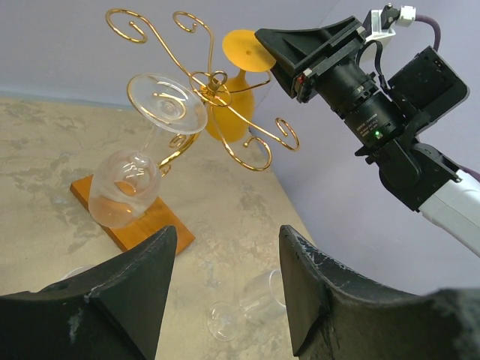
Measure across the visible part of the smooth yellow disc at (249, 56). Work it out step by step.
Physical span ≈ 6.7 cm
Endpoints: (231, 32), (261, 71)
Span in pixels = sqrt((261 - 231)^2 + (71 - 32)^2) = 49 px
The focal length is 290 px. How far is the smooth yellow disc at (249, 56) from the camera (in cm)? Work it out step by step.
Distance = focal length * physical span / span in pixels = 290 * 6.7 / 49 = 39.7 cm
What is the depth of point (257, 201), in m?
0.78
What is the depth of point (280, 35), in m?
0.36
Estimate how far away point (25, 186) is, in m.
0.47
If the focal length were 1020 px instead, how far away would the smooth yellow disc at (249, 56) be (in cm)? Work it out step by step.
Distance = focal length * physical span / span in pixels = 1020 * 6.7 / 49 = 139.5 cm
